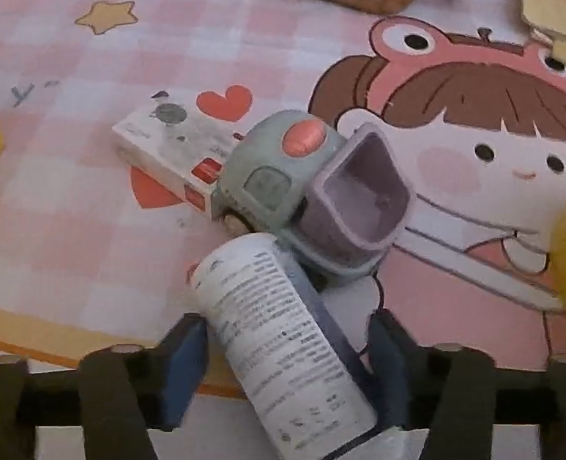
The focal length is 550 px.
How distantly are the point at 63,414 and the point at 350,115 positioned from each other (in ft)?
0.607

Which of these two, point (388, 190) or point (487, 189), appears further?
point (487, 189)

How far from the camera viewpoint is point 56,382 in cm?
8.9

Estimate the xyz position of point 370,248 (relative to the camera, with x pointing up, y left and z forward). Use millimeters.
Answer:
(-6, -26, 160)

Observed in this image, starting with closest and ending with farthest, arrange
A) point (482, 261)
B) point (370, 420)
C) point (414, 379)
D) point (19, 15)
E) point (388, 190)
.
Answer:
point (414, 379) < point (370, 420) < point (388, 190) < point (482, 261) < point (19, 15)

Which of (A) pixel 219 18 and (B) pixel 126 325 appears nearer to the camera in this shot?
(B) pixel 126 325

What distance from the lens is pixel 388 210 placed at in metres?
0.169

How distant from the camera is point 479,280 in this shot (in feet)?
0.632

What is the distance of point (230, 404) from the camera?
0.161 metres

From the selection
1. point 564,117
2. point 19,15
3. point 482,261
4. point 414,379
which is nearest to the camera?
point 414,379

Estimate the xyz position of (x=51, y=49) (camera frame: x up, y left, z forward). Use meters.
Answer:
(0.092, 0.120, 0.254)

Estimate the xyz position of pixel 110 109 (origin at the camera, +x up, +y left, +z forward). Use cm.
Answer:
(5.3, 7.7, 23.1)

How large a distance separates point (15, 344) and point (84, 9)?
198 mm

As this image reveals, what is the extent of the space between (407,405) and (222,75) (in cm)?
19.1

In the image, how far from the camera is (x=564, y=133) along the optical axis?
24.2cm

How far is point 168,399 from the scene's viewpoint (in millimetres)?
98

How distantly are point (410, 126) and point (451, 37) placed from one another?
0.084 m

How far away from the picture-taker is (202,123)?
209 mm

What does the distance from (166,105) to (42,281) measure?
0.085m

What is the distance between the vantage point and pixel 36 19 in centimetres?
27.0

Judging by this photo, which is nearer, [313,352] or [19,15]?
[313,352]

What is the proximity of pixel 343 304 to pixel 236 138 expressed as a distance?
74 mm

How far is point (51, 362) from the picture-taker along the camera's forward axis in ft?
0.535
